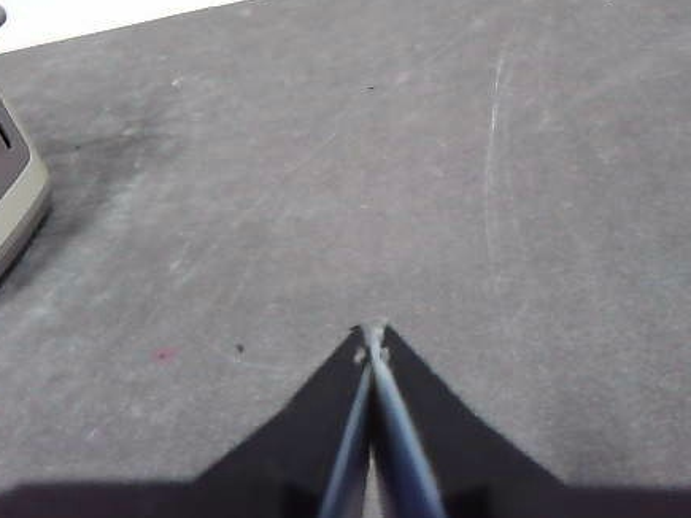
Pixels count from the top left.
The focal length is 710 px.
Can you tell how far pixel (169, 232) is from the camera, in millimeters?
Approximately 414 mm
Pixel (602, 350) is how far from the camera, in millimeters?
Approximately 270 mm
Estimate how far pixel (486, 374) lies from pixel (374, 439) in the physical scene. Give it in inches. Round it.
Approximately 6 in
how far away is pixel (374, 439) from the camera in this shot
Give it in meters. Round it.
Approximately 0.12 m
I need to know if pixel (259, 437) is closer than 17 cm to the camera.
Yes
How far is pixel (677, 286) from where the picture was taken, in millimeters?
Approximately 285 mm
